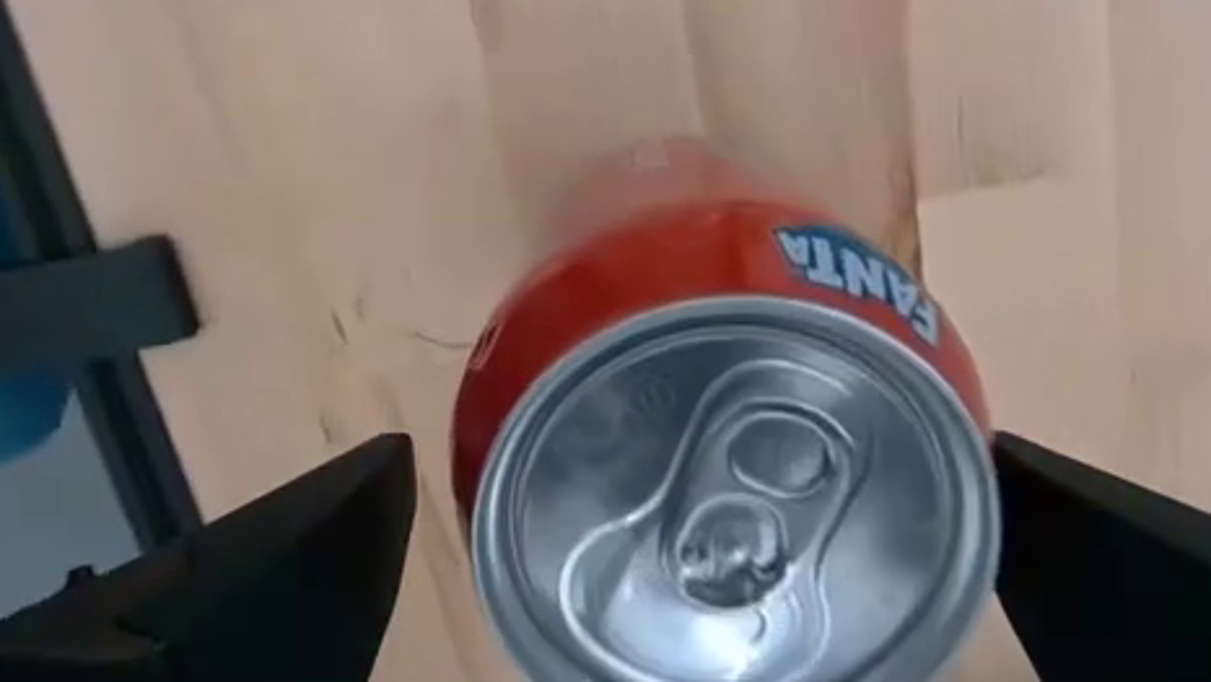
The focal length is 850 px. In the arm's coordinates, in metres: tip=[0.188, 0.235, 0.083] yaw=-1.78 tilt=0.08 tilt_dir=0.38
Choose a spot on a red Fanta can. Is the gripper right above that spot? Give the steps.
Red Fanta can: at (732, 499)
Where the gripper would land: (700, 461)
Offset right in the picture ≈ 0.003 m
Offset up in the picture ≈ 0.007 m, after correcting for the viewing angle (in raw pixels, the point is below the landing spot)
Picture right, in the arm's axes = (cos(yaw), sin(yaw)) = (cos(-1.78), sin(-1.78)) = (-0.208, -0.978)
Picture up, in the arm's axes = (-sin(yaw), cos(yaw)) = (0.978, -0.208)
Move = offset right × picture right + offset up × picture up = 0.003 × (-0.208, -0.978) + 0.007 × (0.978, -0.208) = (0.006, -0.004) m
Goal = tip + move = (0.188, 0.235) + (0.006, -0.004) = (0.194, 0.231) m
Distance to move = √(0.006² + (-0.004)²) = 0.007 m
Lined up (within 0.02 m)? 0.007 < 0.02, so yes
